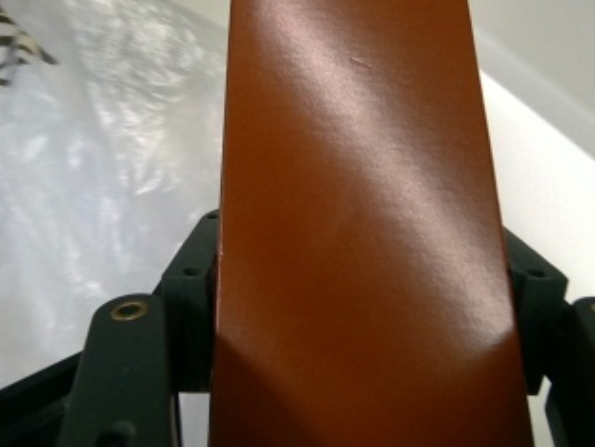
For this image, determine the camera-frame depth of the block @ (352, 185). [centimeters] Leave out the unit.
7.9

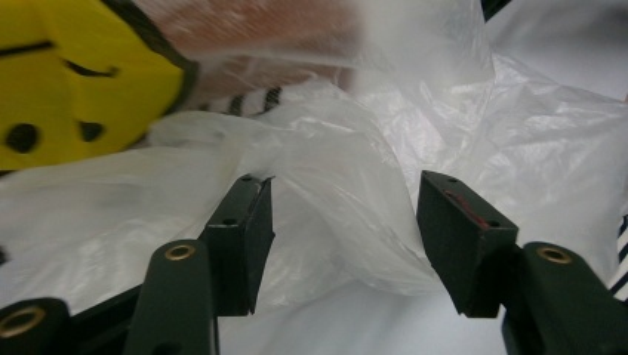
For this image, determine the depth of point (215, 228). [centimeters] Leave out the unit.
7.0

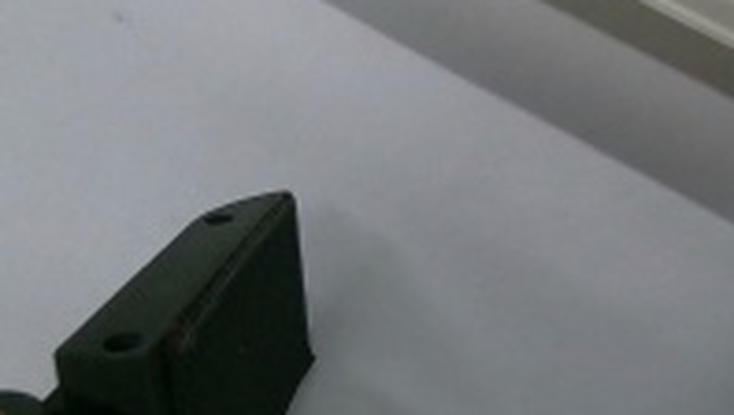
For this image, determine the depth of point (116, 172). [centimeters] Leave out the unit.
12.5

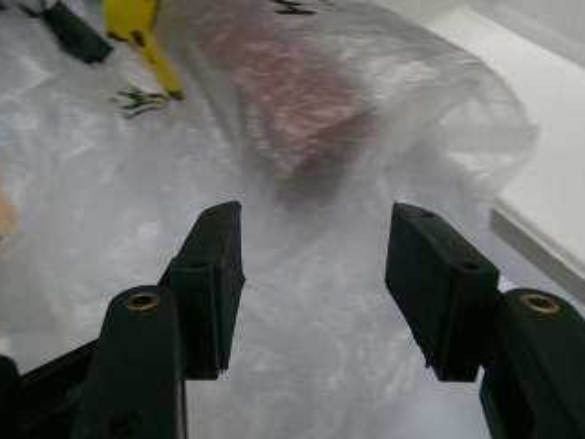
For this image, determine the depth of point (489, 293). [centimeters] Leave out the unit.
7.4

